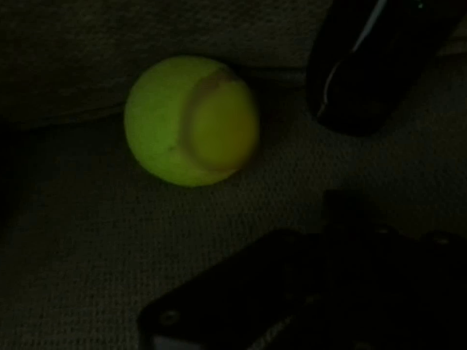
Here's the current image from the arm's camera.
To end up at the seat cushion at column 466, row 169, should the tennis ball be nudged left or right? right
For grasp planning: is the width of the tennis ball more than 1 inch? yes
